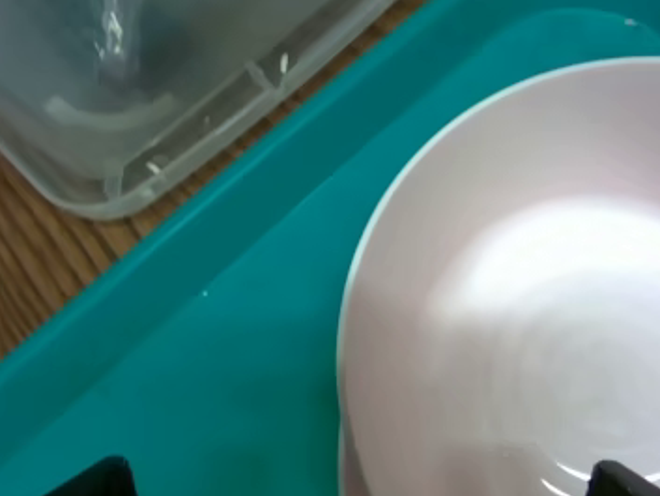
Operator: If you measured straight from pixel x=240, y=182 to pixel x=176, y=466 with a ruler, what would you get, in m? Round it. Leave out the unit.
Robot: 0.08
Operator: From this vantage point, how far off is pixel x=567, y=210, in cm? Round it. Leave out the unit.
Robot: 16
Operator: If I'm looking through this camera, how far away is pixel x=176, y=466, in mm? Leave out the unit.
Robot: 154
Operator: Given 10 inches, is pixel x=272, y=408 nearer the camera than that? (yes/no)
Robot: yes
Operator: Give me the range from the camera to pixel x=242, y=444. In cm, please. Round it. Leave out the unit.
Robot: 15
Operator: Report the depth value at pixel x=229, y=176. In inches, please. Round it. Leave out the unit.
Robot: 7
